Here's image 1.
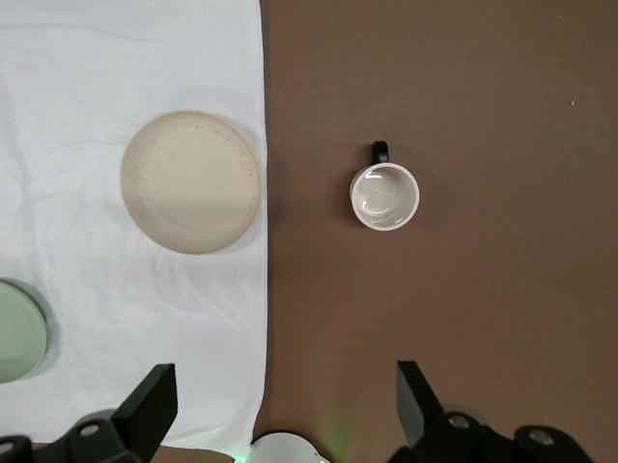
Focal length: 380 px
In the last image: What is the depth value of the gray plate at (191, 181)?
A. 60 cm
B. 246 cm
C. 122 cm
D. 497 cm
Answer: A.
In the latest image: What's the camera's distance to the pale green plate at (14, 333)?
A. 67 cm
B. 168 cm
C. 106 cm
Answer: A.
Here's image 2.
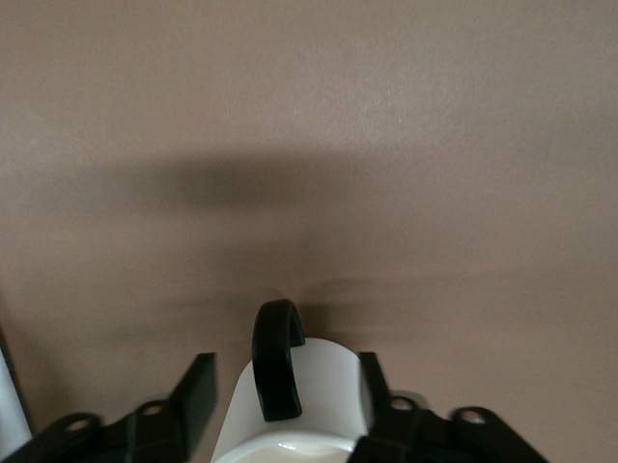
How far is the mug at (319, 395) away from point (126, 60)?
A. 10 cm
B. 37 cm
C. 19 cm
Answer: C.
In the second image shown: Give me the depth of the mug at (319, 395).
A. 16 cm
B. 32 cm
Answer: A.
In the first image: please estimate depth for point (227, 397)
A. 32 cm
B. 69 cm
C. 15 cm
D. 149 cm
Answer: B.
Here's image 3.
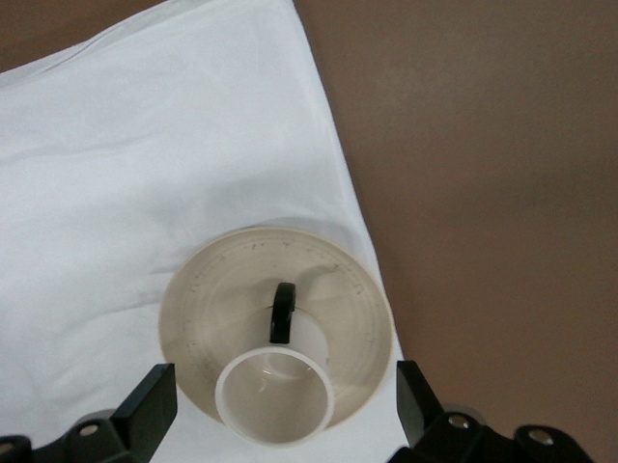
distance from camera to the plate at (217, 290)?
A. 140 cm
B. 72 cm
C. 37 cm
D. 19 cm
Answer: C.
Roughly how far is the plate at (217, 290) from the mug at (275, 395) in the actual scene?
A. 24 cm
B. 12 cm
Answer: B.
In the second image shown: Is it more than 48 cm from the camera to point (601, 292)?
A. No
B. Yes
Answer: A.
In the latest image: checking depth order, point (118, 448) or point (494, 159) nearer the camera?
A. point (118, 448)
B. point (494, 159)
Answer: A.
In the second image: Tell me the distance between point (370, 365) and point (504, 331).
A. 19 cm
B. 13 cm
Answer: B.
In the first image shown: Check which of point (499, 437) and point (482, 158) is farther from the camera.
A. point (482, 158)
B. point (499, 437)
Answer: A.
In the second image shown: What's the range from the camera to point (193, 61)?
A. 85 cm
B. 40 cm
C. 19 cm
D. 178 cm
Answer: C.
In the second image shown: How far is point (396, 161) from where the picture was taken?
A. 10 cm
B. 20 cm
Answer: B.
